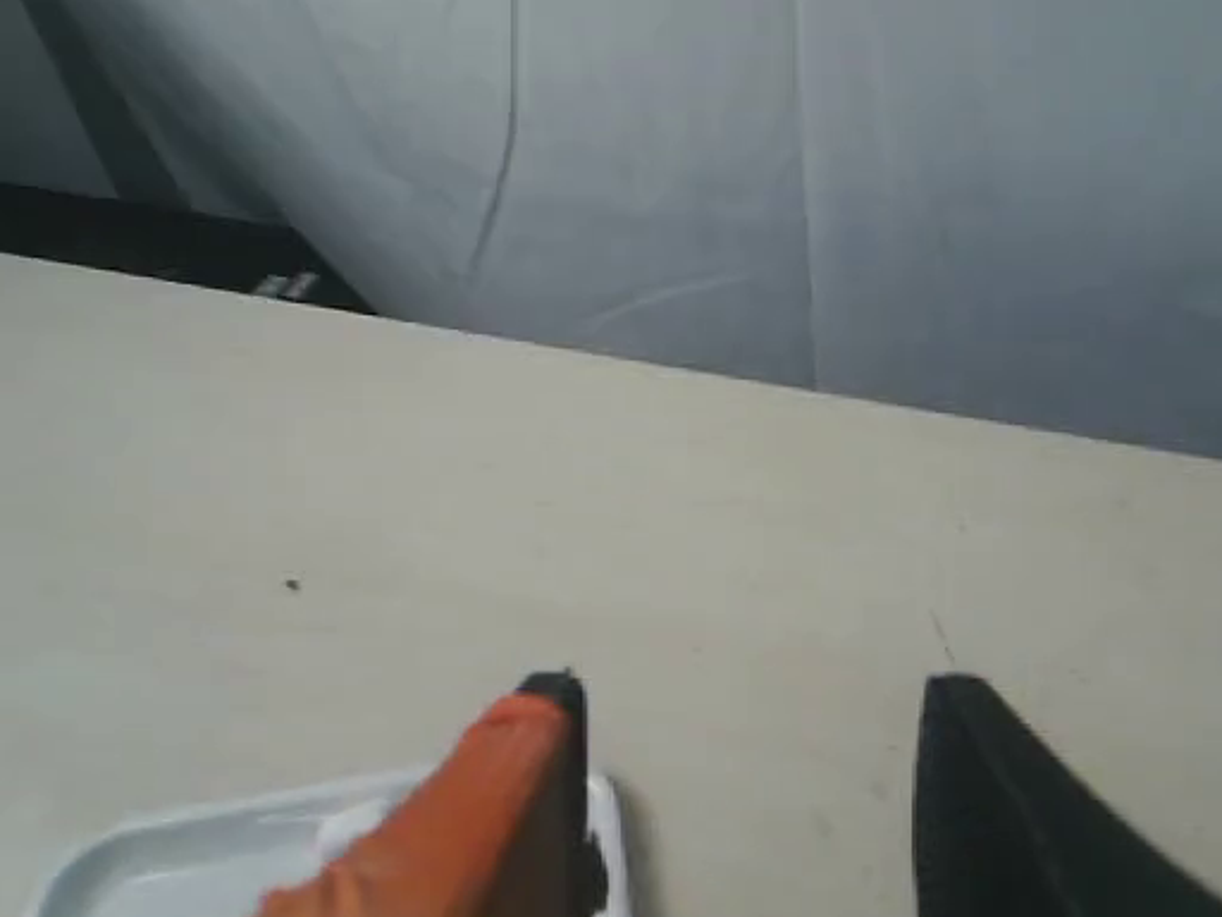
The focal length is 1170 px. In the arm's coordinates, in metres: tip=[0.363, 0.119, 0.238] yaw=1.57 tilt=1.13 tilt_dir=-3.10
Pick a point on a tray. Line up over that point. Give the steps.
Tray: pixel (168, 882)
Going straight down, the gripper lands: below the picture
Gap right in the picture ≈ -0.217 m
Gap up in the picture ≈ 0.114 m
Picture right, in the arm's axes = (cos(yaw), sin(yaw)) = (cos(1.57), sin(1.57)) = (0.001, 1.000)
Picture up, in the arm's axes = (-sin(yaw), cos(yaw)) = (-1.000, 0.001)
Move = gap right * picture right + gap up * picture up = -0.217 * (0.001, 1.000) + 0.114 * (-1.000, 0.001) = (-0.114, -0.217) m
New position = tip + move = (0.363, 0.119) + (-0.114, -0.217) = (0.249, -0.098) m
Distance to move = sqrt((-0.114)^2 + (-0.217)^2) = 0.245 m
Lined up before the move (within 0.02 m)? 0.245 >= 0.02, so no
